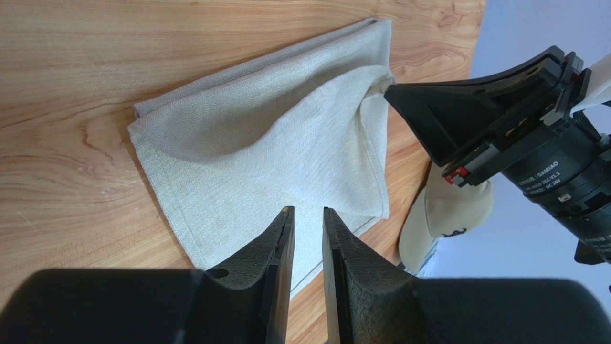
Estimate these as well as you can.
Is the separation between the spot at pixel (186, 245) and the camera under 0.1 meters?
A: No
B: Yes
A
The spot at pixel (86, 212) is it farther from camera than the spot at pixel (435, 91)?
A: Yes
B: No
B
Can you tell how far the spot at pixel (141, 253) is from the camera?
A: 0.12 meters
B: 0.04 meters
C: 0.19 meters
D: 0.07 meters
C
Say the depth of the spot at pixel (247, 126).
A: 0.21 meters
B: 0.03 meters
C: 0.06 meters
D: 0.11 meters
A
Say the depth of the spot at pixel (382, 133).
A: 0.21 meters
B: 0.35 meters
B
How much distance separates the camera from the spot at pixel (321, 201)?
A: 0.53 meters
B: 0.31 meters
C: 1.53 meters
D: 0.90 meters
B
